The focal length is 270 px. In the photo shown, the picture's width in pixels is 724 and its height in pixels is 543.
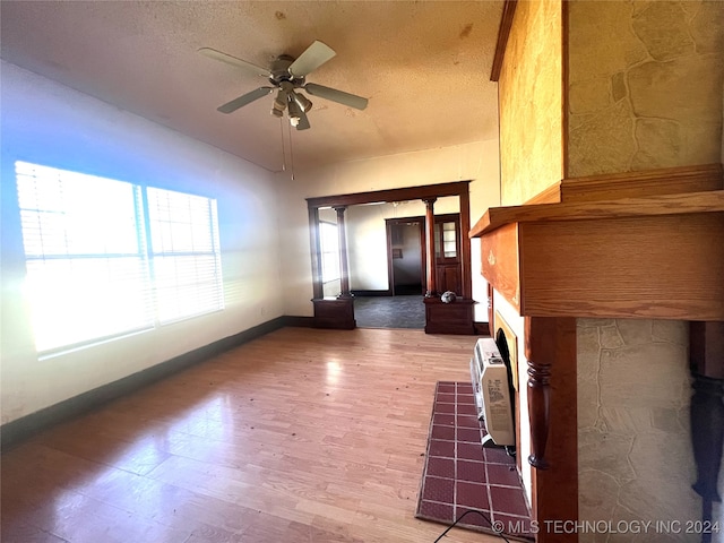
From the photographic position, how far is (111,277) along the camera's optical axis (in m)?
2.53

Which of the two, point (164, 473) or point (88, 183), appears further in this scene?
point (88, 183)

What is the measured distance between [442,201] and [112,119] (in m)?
5.87

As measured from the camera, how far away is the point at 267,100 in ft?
8.20

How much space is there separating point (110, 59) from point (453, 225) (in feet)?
20.3

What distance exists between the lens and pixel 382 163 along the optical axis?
417 centimetres

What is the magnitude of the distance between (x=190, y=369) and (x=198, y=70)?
295 centimetres

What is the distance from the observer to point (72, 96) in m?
2.28

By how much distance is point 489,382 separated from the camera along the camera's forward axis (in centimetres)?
146

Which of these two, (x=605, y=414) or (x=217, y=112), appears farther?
(x=217, y=112)

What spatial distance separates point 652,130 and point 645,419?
0.90 metres

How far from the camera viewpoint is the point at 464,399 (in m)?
2.18

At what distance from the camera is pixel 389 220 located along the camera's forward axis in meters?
7.27

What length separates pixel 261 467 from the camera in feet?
5.21

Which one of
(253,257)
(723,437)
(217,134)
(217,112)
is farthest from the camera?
(253,257)

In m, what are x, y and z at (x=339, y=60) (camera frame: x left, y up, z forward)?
(0.17, 1.60, 2.04)

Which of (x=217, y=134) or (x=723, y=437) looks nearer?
(x=723, y=437)

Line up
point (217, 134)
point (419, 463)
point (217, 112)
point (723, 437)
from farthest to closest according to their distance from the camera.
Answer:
point (217, 134) → point (217, 112) → point (419, 463) → point (723, 437)

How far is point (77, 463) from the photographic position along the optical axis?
1.68 m

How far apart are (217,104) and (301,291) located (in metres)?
2.96

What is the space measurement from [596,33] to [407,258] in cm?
726

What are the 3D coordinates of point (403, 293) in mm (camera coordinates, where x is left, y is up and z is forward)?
(-1211, -647, 7895)

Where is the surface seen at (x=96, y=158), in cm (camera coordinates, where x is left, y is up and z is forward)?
(240, 102, 244)
